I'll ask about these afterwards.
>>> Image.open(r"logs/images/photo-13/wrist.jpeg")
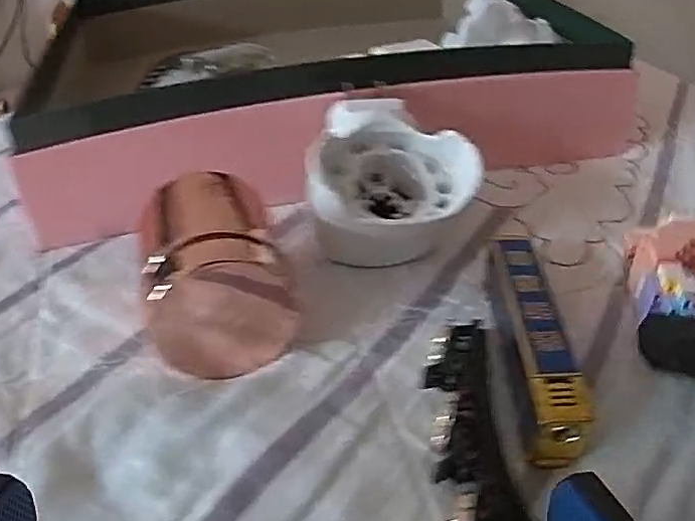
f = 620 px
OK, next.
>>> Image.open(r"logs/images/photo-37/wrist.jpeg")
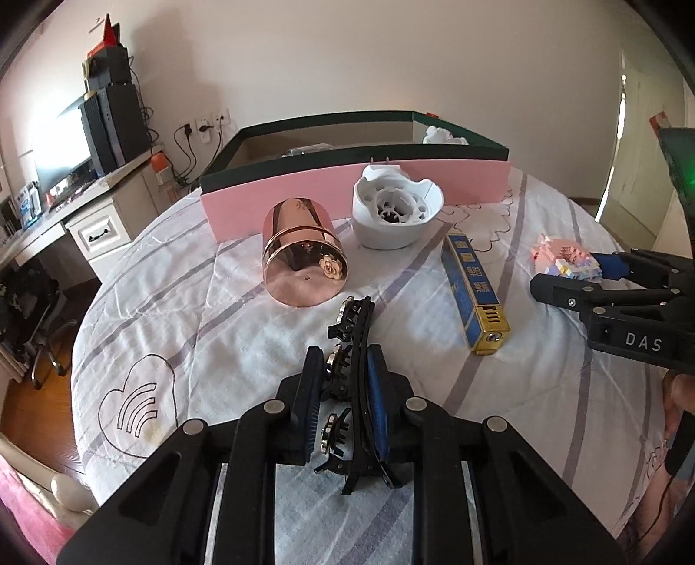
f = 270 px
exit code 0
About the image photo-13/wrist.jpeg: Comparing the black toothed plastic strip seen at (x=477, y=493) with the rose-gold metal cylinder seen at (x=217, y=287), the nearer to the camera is the black toothed plastic strip.
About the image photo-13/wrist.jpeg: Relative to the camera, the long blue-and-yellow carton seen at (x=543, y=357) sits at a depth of 15.5 cm.
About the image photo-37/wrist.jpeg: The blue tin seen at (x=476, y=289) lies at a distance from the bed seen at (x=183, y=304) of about 17.3 cm.
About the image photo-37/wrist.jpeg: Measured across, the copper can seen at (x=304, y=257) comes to 4.1 cm.
